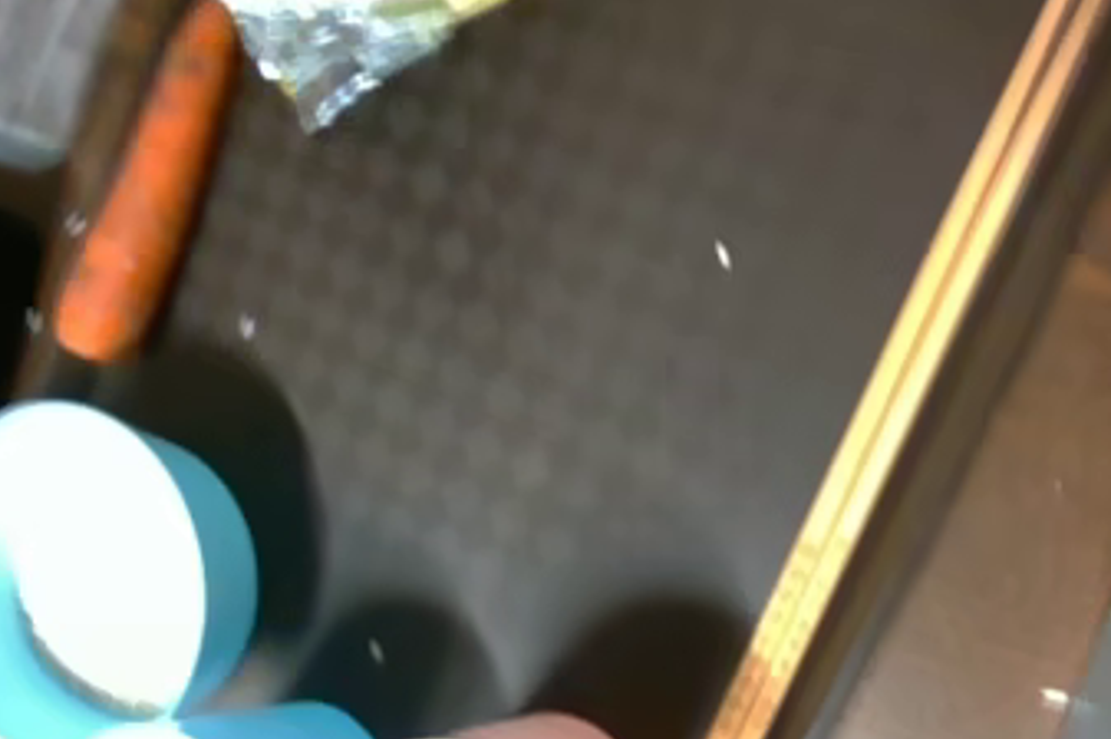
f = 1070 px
Q: Does the orange carrot fit in 40 mm of space side to side? Write 1 for yes and 0 for no.
A: 1
Q: Give the depth of the black tray at pixel [512, 404] relative to the camera. No need to be exact.
A: It's about 340 mm away.
Q: Looking at this picture, how long is the orange carrot? No need to be exact.
A: close to 125 mm
